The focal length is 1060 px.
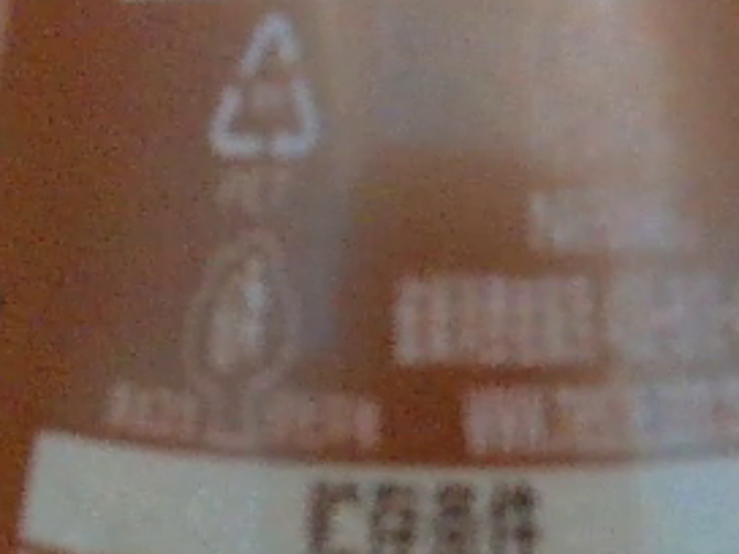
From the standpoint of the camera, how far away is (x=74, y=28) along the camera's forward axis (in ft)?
0.208

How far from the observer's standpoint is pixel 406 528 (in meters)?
0.050

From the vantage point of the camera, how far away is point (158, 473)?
0.052 metres

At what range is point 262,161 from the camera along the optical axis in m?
0.056

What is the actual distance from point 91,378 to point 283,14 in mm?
22

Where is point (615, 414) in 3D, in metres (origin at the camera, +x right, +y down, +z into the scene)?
(0.012, 0.007, 0.053)

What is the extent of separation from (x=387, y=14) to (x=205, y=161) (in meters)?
0.013

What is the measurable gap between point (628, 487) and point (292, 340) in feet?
0.060

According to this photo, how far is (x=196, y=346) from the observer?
2.11 inches

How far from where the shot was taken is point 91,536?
0.171ft

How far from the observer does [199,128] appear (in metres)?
0.057

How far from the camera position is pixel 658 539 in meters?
0.051

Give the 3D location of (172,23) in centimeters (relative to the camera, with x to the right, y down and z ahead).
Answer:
(-1.1, -1.4, 6.0)

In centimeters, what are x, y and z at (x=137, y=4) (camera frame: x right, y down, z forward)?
(-1.3, -1.5, 6.1)

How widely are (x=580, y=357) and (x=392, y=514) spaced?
12 mm

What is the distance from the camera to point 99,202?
58mm
